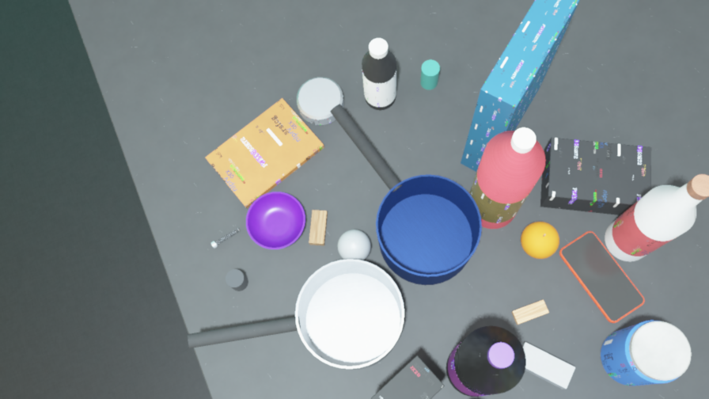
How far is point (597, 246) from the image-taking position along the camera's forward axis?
1162mm

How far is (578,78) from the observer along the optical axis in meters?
1.26

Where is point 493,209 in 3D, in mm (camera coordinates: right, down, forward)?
(220, 16, 1082)

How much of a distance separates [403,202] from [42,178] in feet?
4.29

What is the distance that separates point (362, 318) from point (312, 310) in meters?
0.09

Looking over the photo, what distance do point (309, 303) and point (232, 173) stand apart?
0.900 ft

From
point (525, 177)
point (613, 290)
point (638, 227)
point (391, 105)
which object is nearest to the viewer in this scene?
point (525, 177)

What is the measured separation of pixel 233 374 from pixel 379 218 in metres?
0.36

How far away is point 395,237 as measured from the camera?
1190 millimetres

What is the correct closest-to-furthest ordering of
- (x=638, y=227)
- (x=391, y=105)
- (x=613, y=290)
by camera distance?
(x=638, y=227), (x=613, y=290), (x=391, y=105)

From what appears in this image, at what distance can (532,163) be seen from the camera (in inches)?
37.07

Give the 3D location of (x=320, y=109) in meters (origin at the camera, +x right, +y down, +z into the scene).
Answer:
(-0.061, -0.163, 1.235)

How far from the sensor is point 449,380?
1.10 m

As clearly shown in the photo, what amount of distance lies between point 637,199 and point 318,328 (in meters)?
0.57

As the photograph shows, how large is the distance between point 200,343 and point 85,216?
1.11m

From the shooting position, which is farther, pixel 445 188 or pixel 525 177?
pixel 445 188

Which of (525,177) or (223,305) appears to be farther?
(223,305)

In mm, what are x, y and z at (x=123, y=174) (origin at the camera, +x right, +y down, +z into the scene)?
(-684, -74, 2017)

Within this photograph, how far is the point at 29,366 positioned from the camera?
186.7cm

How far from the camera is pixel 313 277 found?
3.583 feet

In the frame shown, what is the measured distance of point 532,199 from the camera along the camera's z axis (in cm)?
120.1

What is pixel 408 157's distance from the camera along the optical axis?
4.056ft
